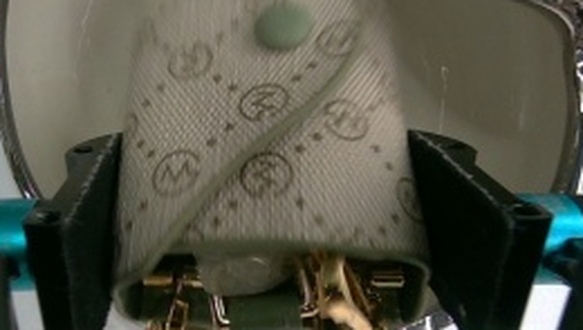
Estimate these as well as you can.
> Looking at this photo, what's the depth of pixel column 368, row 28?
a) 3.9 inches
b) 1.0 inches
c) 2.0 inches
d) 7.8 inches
a)
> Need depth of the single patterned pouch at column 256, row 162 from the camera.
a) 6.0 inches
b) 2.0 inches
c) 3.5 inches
c)
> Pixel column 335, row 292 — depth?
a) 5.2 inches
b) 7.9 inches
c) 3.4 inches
c)
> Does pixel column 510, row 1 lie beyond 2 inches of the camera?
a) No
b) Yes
b)
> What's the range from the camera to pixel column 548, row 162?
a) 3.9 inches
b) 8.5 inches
a)
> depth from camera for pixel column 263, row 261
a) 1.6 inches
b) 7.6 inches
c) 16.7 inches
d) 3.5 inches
d)
